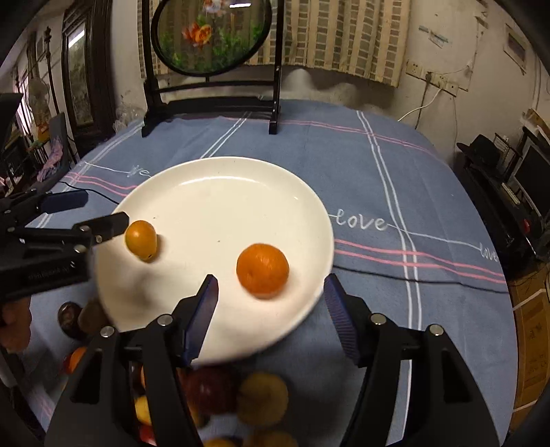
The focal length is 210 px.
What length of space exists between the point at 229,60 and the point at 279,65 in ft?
0.388

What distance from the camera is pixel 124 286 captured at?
0.174m

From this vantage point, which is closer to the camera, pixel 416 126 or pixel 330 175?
pixel 330 175

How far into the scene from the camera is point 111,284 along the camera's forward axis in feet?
0.533

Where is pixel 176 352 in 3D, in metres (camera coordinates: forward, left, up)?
(0.060, 0.034, -0.046)

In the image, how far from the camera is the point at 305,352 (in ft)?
0.498

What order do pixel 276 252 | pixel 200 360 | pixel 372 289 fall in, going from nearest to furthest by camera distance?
pixel 200 360, pixel 276 252, pixel 372 289

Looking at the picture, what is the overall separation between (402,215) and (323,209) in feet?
0.435

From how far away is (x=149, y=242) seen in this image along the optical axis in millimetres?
193

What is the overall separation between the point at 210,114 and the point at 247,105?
0.113 meters

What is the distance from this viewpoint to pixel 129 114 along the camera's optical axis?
110.5 centimetres

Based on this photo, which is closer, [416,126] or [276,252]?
[276,252]

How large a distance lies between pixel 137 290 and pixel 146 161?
26.9 cm

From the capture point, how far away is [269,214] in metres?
0.247

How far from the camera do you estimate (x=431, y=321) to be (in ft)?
0.518

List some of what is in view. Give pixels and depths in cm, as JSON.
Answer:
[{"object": "blue striped cloth", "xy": [395, 179], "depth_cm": 30.8}]

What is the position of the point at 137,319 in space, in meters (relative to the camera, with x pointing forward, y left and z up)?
(0.150, 0.122, -0.086)

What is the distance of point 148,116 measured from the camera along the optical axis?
44.1 cm
